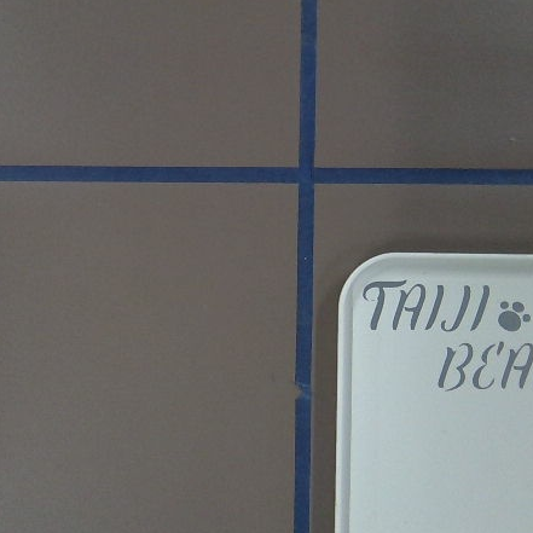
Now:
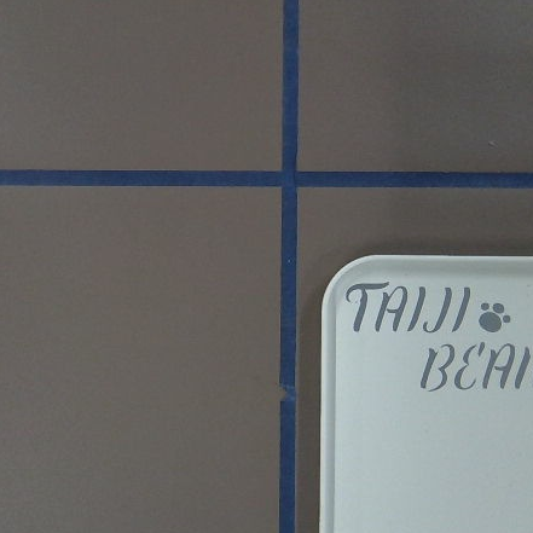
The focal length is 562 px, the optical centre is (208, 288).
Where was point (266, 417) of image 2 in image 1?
[281, 415]
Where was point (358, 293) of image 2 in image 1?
[375, 291]
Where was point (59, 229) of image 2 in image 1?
[75, 225]
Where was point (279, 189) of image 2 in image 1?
[296, 185]
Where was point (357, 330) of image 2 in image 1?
[374, 328]
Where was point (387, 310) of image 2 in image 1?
[404, 308]
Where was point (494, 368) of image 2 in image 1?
[513, 367]
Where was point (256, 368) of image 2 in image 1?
[272, 366]
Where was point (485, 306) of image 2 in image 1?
[504, 305]
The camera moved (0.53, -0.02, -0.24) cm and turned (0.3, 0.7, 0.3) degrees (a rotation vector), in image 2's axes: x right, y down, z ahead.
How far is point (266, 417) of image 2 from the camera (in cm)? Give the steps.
Match in image 1: (281, 415)
Lens distortion: small
With the camera's turn undone = (281, 415) rotated by (-0.3, -0.7, -0.3) degrees = (275, 418)
Shift in x = 275 - 266 = 9 px, too small to triangulate
Depth by eye ≈ 35.9 cm
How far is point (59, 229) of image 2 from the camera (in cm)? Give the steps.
Match in image 1: (75, 225)
Lens distortion: small
With the camera's turn undone = (75, 225) rotated by (-0.3, -0.7, -0.3) degrees = (67, 229)
Shift in x = 67 - 59 = 8 px, too small to triangulate
Depth by eye ≈ 35.9 cm
